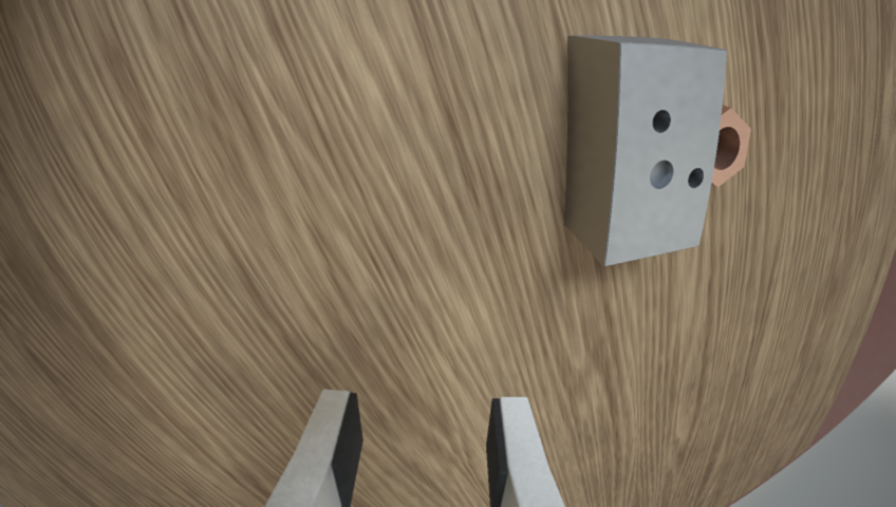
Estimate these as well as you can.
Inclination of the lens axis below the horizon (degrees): 58
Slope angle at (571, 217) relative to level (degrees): 90
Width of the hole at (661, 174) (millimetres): 13
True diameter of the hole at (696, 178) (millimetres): 10
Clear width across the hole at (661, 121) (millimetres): 10
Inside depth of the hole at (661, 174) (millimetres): 5
